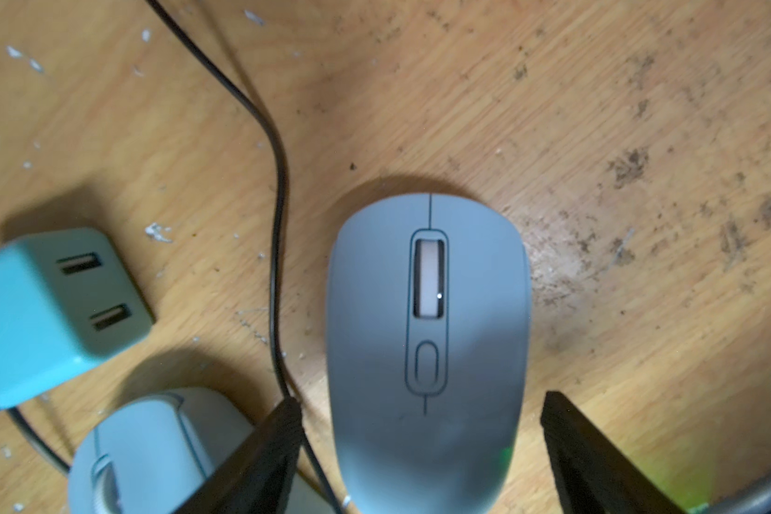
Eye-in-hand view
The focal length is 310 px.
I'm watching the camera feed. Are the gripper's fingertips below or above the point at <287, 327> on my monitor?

Below

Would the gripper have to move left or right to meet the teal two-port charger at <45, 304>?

Left

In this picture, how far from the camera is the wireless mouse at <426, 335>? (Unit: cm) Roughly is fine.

8 cm

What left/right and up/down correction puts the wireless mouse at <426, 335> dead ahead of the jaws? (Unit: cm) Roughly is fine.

0 cm to the left and 3 cm up

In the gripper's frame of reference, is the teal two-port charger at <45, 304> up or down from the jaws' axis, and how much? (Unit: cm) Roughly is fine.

3 cm up

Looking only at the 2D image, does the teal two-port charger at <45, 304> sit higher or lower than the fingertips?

Higher

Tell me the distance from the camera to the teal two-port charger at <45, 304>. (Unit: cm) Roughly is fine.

9 cm

